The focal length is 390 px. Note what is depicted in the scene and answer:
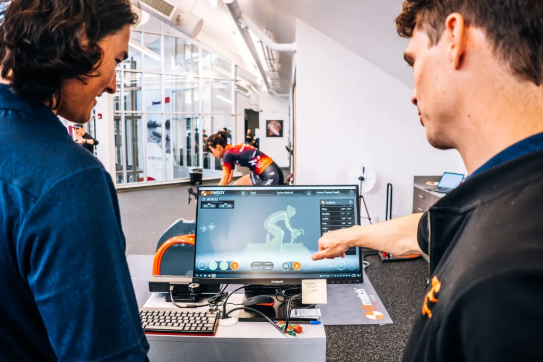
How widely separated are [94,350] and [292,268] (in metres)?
1.01

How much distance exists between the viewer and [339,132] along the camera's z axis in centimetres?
501

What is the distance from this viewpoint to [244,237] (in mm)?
1586

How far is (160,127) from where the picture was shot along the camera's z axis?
11164 millimetres

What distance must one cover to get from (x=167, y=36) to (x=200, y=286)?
35.6 feet

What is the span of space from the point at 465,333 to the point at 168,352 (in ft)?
3.86

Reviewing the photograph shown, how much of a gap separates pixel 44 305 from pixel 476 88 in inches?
30.5

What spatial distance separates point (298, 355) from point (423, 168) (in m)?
4.33

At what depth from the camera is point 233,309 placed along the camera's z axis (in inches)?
59.9

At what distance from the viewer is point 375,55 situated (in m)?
4.47

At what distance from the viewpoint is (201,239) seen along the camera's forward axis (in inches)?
62.3

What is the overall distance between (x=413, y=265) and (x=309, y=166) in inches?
68.1

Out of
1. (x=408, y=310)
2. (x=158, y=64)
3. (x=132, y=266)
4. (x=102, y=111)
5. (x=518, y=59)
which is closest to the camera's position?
(x=518, y=59)

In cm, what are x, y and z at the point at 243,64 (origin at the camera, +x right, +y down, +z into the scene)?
(-91, -381, 1273)

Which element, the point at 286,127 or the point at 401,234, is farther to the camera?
the point at 286,127

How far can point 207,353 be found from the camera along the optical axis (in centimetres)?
136

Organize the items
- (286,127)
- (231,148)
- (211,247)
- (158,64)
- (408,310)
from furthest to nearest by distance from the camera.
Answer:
(286,127) → (158,64) → (231,148) → (408,310) → (211,247)

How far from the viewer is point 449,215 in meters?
0.59

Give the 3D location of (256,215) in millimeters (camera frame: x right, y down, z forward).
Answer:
(-62, 142, 1598)

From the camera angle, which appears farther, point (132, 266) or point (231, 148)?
point (231, 148)

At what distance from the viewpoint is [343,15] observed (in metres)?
3.81

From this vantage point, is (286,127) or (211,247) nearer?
(211,247)

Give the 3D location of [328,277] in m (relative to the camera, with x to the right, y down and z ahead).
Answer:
(0.23, 0.39, 1.54)
